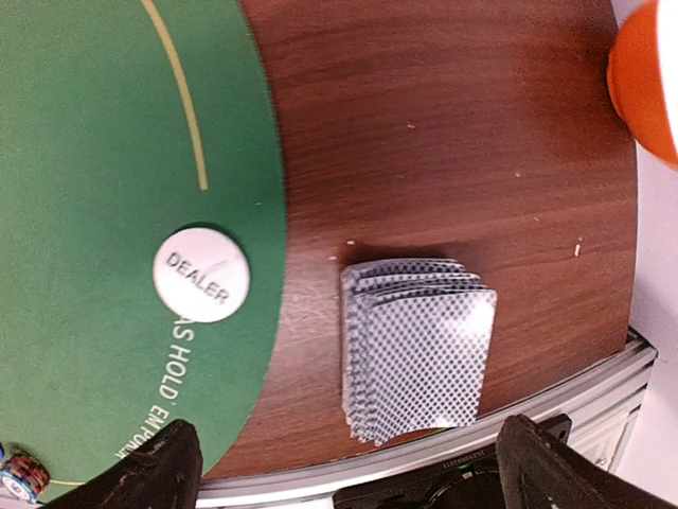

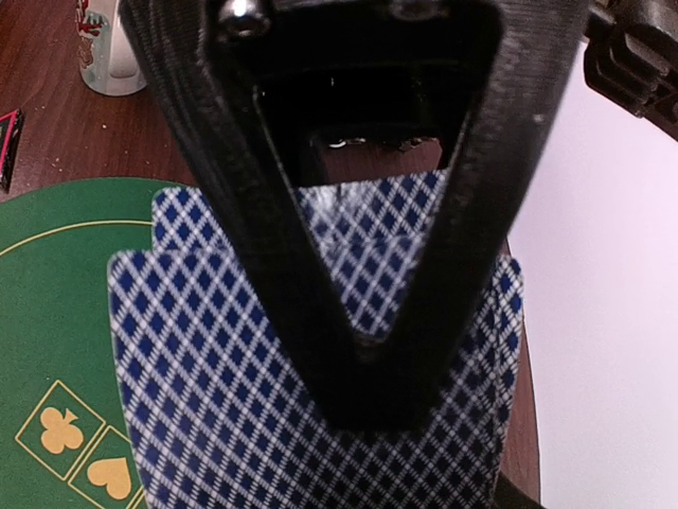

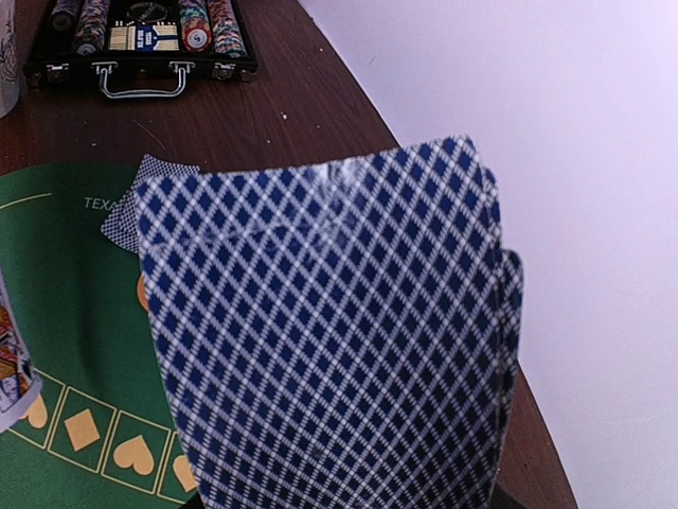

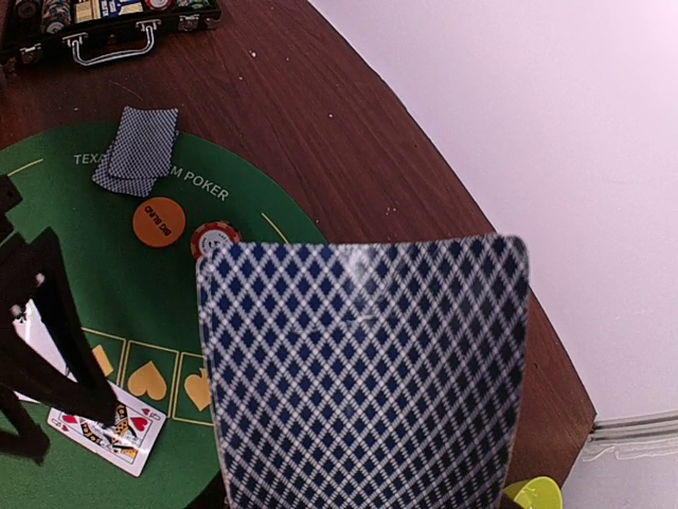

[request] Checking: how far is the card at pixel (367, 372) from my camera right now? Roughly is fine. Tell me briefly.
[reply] 0.06 metres.
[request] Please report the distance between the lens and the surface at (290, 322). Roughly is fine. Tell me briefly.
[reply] Looks like 0.06 metres.
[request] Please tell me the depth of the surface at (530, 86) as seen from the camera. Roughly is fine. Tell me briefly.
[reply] Close to 0.37 metres.
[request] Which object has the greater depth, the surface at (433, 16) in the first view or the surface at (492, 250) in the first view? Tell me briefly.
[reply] The surface at (492, 250) in the first view lies farther out.
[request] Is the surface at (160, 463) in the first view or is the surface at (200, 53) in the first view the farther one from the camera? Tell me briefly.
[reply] The farther one is the surface at (200, 53) in the first view.
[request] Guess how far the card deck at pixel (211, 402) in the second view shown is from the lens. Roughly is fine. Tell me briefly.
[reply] Its depth is about 0.06 metres.
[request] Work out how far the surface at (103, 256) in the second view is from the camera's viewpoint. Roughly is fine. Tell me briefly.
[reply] Around 0.21 metres.
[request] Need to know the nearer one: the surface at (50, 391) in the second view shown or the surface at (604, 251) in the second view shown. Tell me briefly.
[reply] Closer: the surface at (50, 391) in the second view shown
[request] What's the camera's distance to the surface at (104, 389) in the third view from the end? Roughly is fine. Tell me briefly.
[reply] The depth is 0.19 metres.
